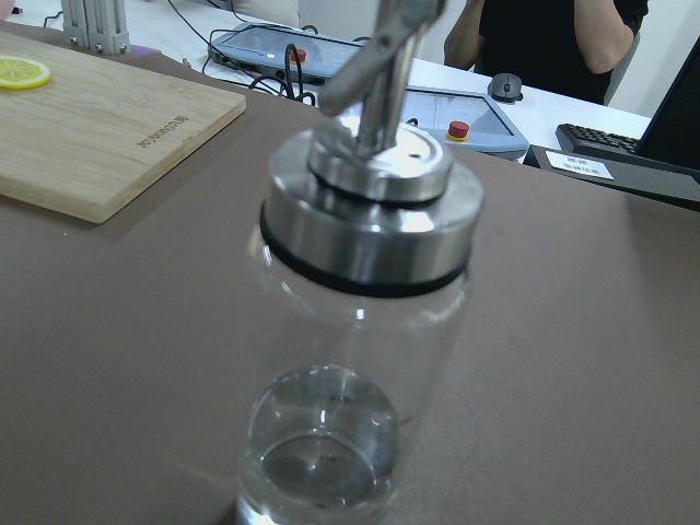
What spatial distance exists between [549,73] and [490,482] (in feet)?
4.200

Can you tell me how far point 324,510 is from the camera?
152 millimetres

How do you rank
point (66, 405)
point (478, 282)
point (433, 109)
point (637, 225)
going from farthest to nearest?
point (433, 109), point (637, 225), point (478, 282), point (66, 405)

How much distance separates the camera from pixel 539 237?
1.407 ft

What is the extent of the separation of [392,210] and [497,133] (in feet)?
2.446

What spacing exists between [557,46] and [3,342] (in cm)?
133.9

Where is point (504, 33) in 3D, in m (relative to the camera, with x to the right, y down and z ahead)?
(0.391, -0.581, 1.289)

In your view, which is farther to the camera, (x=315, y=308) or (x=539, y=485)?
(x=539, y=485)

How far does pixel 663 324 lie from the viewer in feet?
1.190

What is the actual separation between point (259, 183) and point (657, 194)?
1.645 feet

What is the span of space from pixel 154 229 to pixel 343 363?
27.3 cm

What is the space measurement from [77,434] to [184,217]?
7.05 inches

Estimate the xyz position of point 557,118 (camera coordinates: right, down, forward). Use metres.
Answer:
(0.406, -0.281, 0.997)

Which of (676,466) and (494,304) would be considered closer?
(676,466)

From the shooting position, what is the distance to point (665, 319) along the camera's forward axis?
36.7 cm

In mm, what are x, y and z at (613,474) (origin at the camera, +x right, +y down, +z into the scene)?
(133, 109, 257)

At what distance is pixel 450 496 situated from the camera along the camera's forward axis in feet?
0.766

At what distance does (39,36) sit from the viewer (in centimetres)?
58.1

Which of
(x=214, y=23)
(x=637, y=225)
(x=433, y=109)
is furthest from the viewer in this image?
(x=214, y=23)

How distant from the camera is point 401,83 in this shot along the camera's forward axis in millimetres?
104

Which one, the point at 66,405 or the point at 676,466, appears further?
the point at 676,466

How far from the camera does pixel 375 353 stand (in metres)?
0.117

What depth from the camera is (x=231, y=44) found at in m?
0.947
